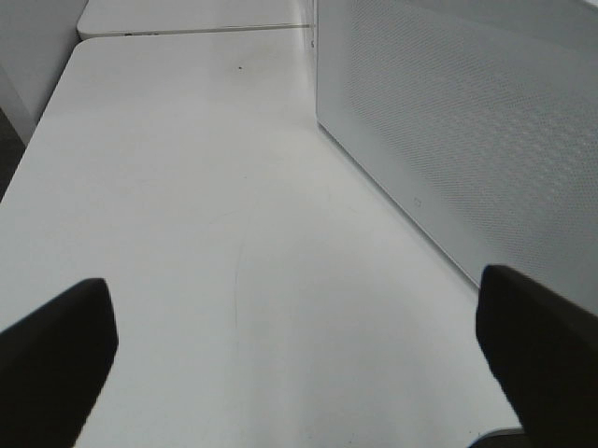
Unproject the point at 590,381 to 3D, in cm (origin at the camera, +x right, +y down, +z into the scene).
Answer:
(5.1, 3.1, 8.1)

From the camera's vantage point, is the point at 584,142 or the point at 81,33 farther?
the point at 81,33

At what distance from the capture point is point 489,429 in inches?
12.90

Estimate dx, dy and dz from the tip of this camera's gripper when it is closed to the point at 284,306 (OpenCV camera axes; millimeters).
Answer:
(-11, 56, 273)

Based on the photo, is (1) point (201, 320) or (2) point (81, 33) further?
(2) point (81, 33)

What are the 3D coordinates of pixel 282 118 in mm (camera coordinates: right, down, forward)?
(-18, -104, 561)

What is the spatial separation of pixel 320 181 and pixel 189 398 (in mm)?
245

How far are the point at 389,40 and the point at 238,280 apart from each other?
0.24 metres

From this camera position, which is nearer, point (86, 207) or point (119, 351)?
point (119, 351)

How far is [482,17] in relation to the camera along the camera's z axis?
10.88 inches

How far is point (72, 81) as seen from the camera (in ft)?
2.04

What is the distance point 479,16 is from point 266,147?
0.29 m

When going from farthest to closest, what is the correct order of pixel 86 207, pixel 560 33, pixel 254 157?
pixel 254 157 > pixel 86 207 > pixel 560 33

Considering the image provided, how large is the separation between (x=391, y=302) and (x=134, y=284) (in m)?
0.23

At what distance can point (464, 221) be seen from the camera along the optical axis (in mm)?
369

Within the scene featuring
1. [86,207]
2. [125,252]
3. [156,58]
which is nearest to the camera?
[125,252]

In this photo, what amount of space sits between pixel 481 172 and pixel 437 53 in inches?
3.49

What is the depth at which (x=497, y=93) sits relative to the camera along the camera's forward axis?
0.29m

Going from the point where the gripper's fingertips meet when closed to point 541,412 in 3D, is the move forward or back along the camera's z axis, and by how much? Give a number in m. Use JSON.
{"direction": "back", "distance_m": 0.024}

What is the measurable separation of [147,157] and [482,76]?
36.7cm

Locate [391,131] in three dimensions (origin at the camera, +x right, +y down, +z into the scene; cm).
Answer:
(8.4, -6.4, 41.0)

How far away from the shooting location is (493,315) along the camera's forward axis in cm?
11.4

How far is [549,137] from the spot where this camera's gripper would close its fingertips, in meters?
0.22

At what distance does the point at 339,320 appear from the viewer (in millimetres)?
384

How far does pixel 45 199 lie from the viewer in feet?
1.59

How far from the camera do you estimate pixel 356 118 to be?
0.46 m

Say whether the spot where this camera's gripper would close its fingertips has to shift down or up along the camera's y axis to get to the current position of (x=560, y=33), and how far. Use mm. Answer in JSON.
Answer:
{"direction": "up", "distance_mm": 119}
